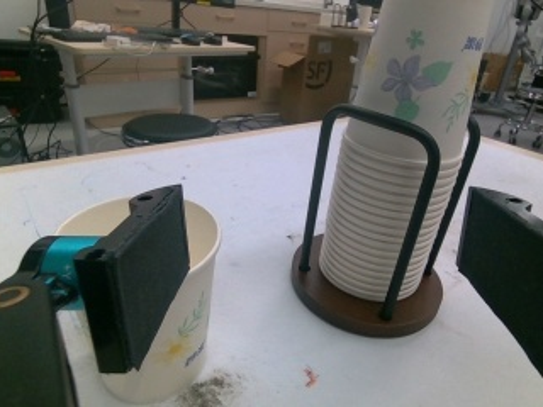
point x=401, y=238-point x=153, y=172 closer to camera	point x=401, y=238
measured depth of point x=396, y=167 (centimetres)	19.3
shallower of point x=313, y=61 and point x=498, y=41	point x=313, y=61
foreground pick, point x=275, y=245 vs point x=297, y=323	point x=297, y=323
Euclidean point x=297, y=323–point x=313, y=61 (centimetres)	247.0
